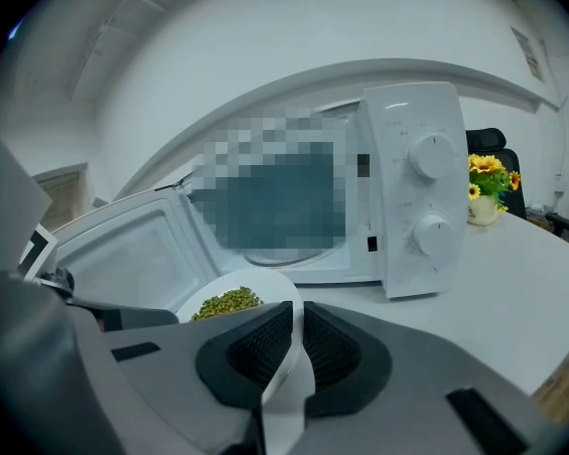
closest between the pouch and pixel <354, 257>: No pouch in view
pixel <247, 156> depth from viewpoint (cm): 19.7
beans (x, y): <226, 303>
